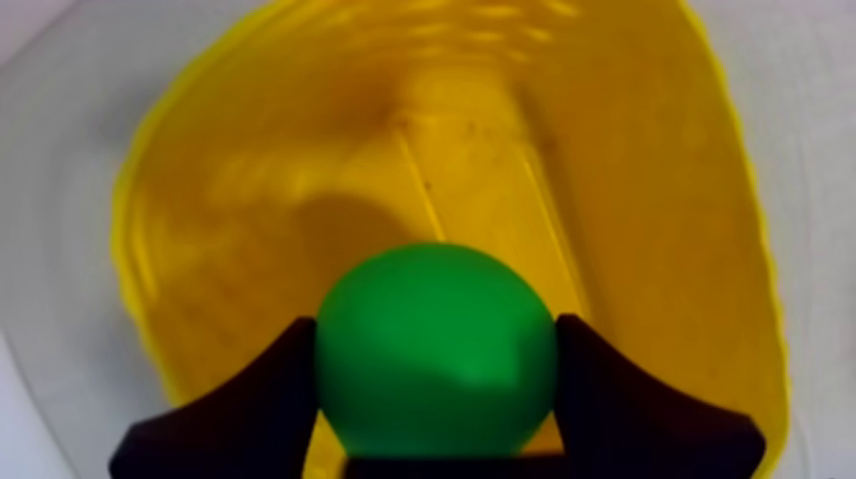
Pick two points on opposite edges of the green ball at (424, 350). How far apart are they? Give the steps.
Physical size ≈ 6.1 cm
Opposite edges: (316, 350), (556, 350)
Size in the image = 556 − 316 = 240 px
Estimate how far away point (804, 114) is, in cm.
21.0
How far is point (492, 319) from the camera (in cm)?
11.7
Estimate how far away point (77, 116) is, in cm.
22.7
